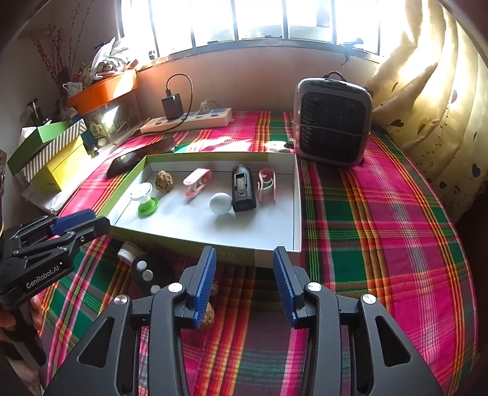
Real dimensions only: which is smaller, the walnut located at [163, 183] or the small heater?
=> walnut
Given the location of the pink clip located at [200, 176], what camera-frame translation (left/right, up/down, forward/back) would bring the small heater located at [331, 110] to it? (Unit: cm) Count right and down and forward as positive.
=> (-17.4, +9.1, +2.6)
The walnut is fixed in place; which horizontal direction should the small heater be shifted to reach it?
=> left
The small heater doesn't move. Which direction in the frame, up or down, does the walnut have to travel to reach it?
=> up
Does the pink clip come in wider than 1 cm? Yes or no?
=> yes
